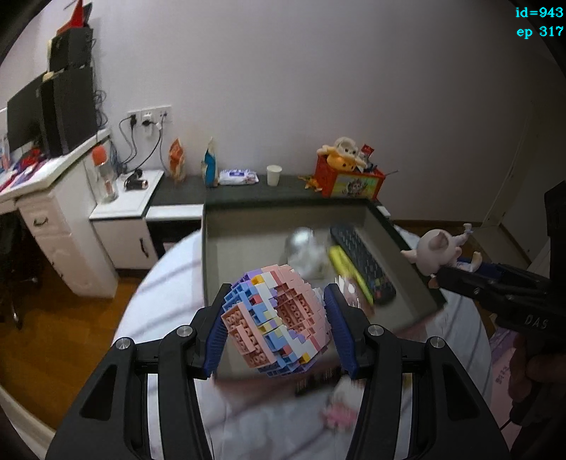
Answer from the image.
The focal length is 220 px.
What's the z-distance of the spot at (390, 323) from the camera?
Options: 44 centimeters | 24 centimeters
24 centimeters
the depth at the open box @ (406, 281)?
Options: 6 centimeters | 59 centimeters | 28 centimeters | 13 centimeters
28 centimeters
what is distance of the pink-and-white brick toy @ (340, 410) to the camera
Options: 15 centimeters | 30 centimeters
15 centimeters
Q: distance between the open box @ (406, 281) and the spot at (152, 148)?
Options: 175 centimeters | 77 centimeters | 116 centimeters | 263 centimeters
116 centimeters
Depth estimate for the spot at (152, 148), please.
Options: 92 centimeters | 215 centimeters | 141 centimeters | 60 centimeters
92 centimeters
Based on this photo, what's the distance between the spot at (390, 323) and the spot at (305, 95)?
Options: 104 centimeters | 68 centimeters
104 centimeters
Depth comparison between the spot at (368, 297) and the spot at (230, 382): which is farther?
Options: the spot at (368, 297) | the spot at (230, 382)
the spot at (368, 297)
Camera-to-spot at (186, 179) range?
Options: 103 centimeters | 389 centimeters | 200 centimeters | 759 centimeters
103 centimeters
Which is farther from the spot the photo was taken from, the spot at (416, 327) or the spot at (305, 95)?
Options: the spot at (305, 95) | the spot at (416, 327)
the spot at (305, 95)
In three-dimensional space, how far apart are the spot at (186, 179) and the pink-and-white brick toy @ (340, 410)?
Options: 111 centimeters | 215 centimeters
111 centimeters
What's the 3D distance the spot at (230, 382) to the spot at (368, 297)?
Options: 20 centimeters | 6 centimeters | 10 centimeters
20 centimeters
